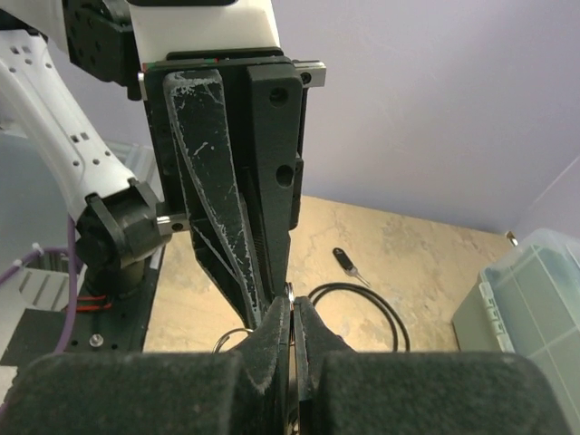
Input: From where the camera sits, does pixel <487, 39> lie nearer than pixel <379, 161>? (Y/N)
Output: Y
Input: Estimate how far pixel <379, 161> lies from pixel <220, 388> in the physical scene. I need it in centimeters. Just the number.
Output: 74.2
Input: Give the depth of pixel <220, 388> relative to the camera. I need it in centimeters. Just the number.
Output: 3.2
